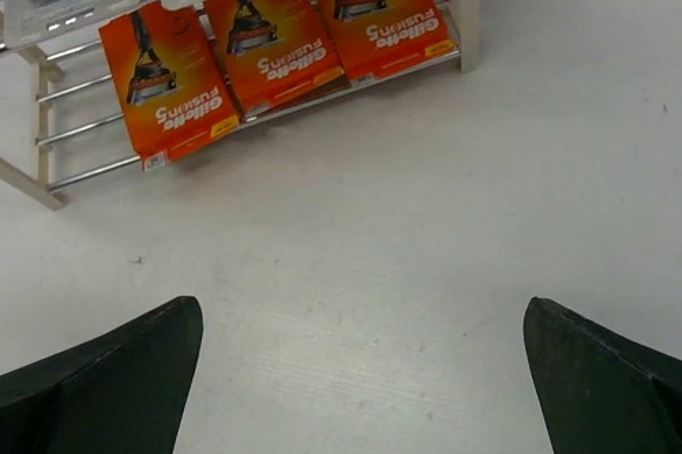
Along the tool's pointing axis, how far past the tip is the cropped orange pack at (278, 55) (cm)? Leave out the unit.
36.5
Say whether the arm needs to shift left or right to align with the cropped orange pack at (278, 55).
left
